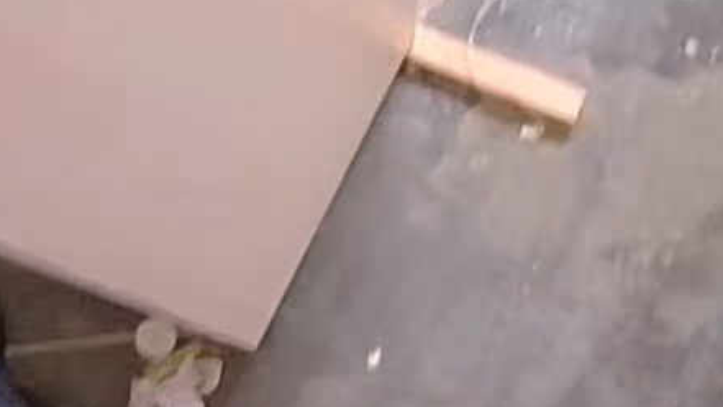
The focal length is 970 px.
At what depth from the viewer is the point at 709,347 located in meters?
1.397

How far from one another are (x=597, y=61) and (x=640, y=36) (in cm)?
8.2

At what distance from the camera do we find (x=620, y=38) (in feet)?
4.916

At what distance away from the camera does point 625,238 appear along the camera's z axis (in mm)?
1439

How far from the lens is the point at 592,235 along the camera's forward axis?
56.72 inches

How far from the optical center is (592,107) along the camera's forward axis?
147.6 cm

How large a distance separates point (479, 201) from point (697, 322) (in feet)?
1.211

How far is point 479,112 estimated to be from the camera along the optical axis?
1490 mm

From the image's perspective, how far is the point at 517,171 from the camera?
146.9 centimetres

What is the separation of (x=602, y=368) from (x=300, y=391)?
0.447 meters

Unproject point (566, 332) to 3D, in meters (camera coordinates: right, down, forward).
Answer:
(0.305, 0.191, 1.420)

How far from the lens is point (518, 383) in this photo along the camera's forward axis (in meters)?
1.408

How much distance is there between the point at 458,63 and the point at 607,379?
0.529 metres

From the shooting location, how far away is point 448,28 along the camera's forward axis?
4.947 ft

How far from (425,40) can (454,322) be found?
434 mm

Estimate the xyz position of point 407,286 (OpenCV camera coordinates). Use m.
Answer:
(0.069, 0.123, 1.422)

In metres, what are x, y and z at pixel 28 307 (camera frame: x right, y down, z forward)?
(-0.493, 0.156, 1.454)

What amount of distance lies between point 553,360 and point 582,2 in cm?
55.3
